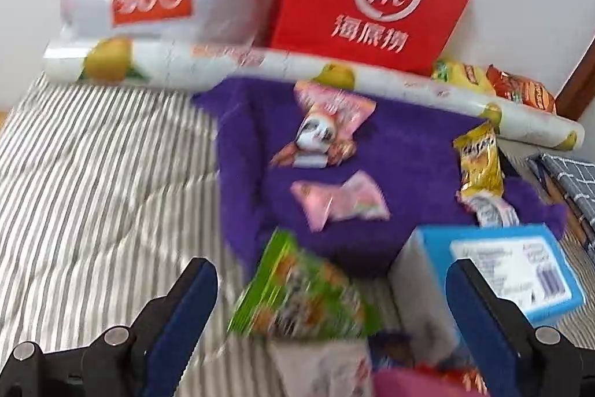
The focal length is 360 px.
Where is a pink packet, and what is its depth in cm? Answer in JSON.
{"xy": [341, 199], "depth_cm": 27.8}
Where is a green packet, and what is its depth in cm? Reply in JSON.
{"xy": [303, 291], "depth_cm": 19.5}
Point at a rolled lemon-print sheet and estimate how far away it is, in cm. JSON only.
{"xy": [280, 66], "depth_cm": 36.4}
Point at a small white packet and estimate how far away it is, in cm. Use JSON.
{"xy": [494, 210], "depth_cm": 33.6}
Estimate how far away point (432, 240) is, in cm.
23.4
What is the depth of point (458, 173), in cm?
40.0
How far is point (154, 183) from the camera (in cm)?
26.7
